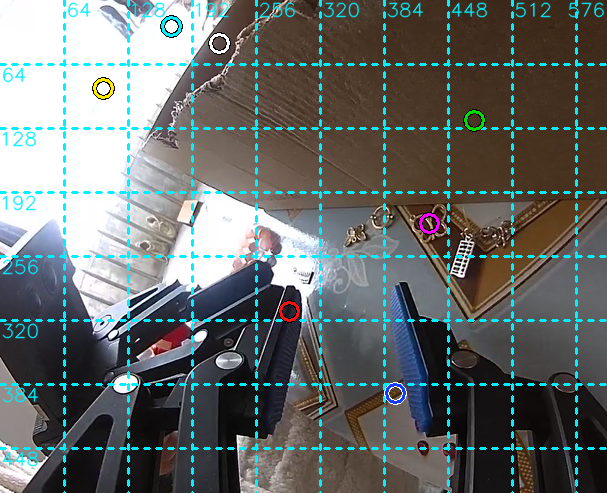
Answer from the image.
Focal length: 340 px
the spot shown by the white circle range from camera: 0.25m
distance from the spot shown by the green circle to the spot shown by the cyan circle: 2.90m
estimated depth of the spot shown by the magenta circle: 0.14m
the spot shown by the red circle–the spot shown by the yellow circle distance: 2.62m
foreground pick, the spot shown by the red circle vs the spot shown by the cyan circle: the spot shown by the red circle
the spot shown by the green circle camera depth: 0.08m
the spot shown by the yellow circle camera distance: 1.97m
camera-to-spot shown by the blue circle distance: 0.13m
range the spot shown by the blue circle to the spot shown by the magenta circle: 0.08m
